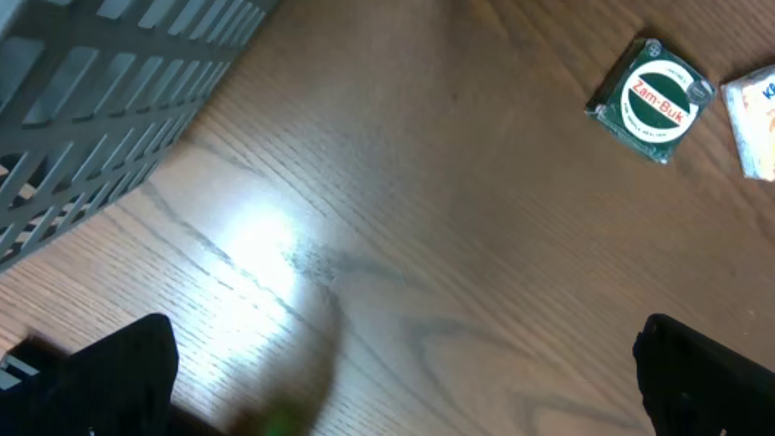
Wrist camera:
The sideways and vertical offset from the gripper's axis to the grey basket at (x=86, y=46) is 0.089 meters to the left and 0.046 meters up.
The gap between the jaw tips and the orange tissue pack is about 0.349 meters.
From the viewpoint of this photo, the grey basket is 0.134 meters away.
